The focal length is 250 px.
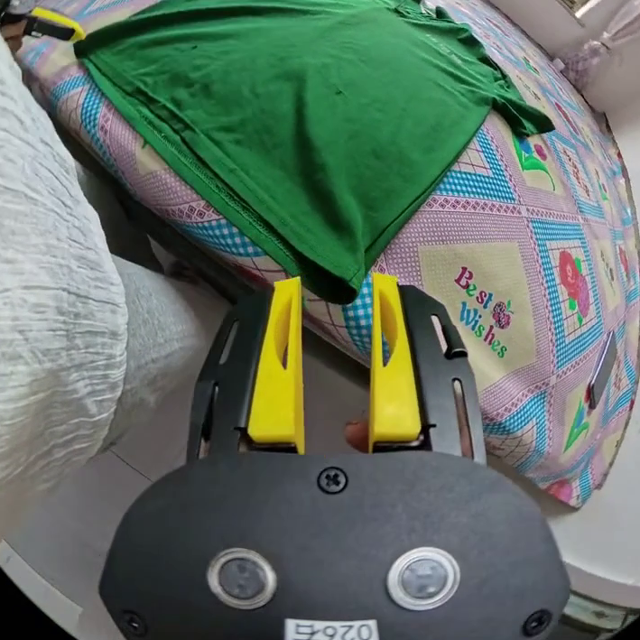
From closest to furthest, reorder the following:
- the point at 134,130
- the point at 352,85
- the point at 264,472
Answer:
the point at 264,472, the point at 134,130, the point at 352,85

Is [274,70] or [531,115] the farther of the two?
[531,115]

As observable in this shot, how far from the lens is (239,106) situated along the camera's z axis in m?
0.210

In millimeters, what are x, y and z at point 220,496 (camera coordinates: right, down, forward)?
(-22, 39, 47)

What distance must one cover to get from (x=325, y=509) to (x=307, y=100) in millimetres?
335

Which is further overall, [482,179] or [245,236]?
[482,179]

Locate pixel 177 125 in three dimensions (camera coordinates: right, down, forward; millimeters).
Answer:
(-159, -198, 195)

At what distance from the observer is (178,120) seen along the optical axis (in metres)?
0.195

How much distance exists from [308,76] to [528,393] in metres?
0.542

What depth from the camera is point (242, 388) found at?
0.247 feet

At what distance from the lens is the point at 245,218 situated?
0.211 meters

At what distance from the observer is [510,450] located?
0.322 metres

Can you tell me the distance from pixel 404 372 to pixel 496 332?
0.285 metres

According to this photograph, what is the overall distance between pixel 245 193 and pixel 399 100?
9.86 inches

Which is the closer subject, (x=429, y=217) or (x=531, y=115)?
(x=429, y=217)

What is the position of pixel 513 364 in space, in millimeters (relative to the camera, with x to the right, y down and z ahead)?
(265, 70, 288)

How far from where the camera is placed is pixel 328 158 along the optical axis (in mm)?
227

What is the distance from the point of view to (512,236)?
281mm

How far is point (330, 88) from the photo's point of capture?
22.5 centimetres

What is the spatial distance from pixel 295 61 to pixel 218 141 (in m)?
0.163

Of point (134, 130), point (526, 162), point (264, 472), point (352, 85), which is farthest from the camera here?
point (526, 162)

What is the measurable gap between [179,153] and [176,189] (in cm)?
4.0

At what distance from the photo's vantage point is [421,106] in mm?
253
